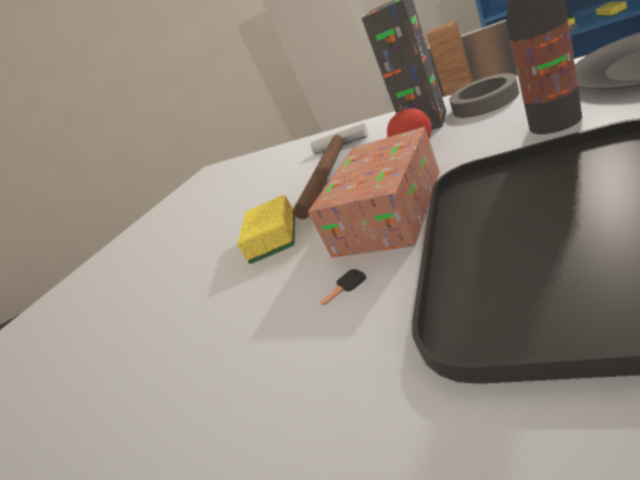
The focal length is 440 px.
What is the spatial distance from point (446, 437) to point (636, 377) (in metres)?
0.113

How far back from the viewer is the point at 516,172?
47.5 centimetres

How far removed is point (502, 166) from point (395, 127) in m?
0.181

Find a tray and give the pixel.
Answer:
(580,260)

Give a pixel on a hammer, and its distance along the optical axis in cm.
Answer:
[326,165], 71.6 cm

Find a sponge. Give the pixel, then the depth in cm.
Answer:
(267, 229), 56.0 cm

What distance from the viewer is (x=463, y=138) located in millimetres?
619

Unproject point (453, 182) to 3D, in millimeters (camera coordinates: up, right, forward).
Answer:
(69, 160, 518)

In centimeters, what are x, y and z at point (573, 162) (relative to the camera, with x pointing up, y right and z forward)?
(8.0, 26.2, 44.2)

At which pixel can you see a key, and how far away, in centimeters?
[346,284], 43.7 centimeters

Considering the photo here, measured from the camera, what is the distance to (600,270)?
12.30 inches

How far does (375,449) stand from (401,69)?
55.5 centimetres

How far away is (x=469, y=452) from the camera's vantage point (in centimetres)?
24.9

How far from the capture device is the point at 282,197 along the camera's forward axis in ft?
2.074

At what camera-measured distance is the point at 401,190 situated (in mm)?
435

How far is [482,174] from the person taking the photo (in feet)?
1.658

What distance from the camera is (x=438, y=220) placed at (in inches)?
18.24

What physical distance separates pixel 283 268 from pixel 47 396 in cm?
31.5
